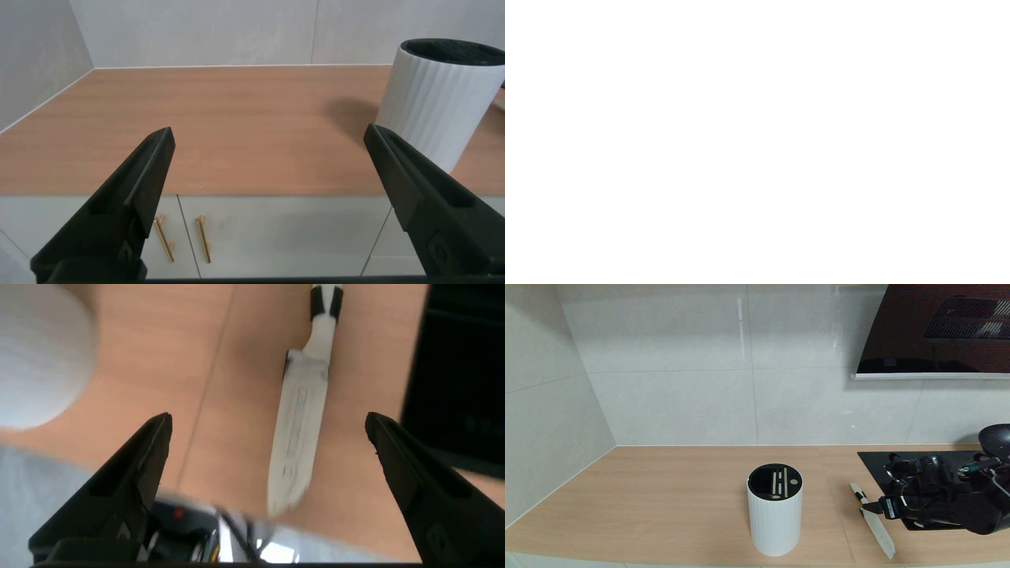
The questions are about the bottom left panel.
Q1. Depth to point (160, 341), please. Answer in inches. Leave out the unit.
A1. 11.4

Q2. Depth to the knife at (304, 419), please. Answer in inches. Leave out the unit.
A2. 8.9

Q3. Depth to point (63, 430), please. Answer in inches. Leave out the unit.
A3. 12.0

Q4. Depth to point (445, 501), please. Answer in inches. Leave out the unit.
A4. 3.1

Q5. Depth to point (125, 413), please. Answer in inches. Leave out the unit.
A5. 11.6

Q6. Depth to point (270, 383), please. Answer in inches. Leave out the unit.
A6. 10.7

